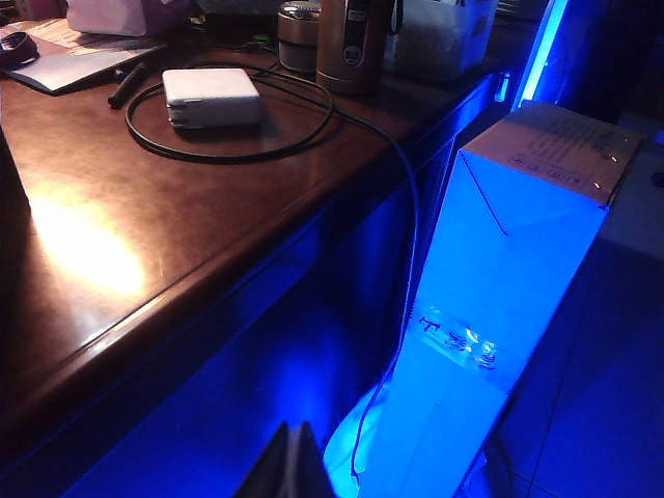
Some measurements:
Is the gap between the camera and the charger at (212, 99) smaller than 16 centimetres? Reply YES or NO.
NO
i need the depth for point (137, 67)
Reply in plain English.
About 49.8 centimetres.
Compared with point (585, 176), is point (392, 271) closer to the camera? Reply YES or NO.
NO
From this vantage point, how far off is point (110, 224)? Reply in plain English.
30.0 centimetres or so.
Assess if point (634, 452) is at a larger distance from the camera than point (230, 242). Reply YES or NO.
YES
